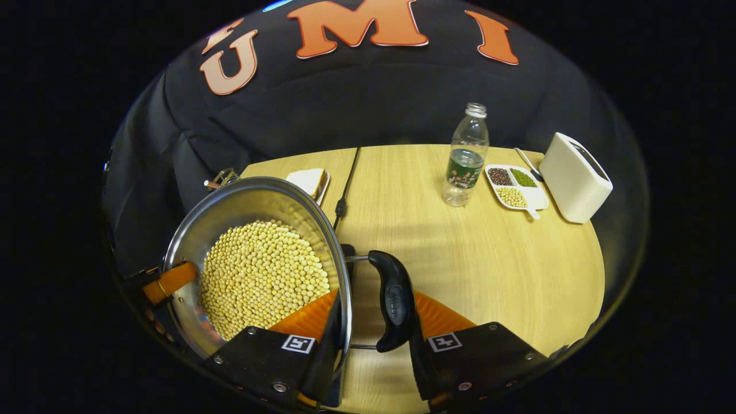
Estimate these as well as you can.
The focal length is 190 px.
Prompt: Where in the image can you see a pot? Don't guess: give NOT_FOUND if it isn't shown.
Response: (241, 201)

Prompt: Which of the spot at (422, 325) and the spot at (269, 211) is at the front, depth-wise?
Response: the spot at (422, 325)

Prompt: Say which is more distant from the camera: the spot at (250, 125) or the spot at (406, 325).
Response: the spot at (250, 125)

